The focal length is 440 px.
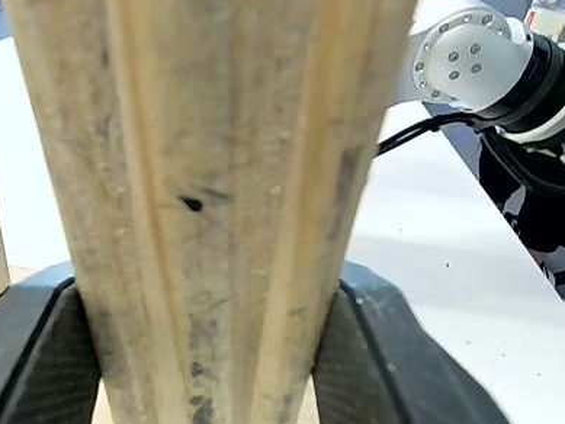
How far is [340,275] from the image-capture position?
74mm

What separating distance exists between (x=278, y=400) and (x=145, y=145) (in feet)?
0.183

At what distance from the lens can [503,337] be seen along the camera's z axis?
0.285m

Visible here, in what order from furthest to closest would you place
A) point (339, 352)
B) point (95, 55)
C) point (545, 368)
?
point (545, 368)
point (339, 352)
point (95, 55)

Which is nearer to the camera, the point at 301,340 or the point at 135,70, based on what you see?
the point at 135,70

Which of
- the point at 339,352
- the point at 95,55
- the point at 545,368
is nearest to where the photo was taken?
the point at 95,55

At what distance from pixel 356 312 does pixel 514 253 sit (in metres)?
0.337

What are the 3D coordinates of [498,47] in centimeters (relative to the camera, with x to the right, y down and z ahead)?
(12.3, -9.5, 28.5)

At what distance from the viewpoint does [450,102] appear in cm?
30.5

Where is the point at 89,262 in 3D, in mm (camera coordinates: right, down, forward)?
(-30, 8, 64)

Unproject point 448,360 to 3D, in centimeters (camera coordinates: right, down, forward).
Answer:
(2.2, 2.1, 6.3)

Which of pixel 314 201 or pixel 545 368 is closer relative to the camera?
pixel 314 201

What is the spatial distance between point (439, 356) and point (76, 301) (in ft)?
0.187

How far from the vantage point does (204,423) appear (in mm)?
84

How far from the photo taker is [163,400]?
0.080 meters

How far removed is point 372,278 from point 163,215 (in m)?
0.039

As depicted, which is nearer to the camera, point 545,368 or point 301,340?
point 301,340

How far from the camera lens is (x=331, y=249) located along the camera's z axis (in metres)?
0.067

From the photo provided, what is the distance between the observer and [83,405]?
71 millimetres

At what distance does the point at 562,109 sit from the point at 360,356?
1.018ft

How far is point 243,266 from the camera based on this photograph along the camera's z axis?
0.213ft

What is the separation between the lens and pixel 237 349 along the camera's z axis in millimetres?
74
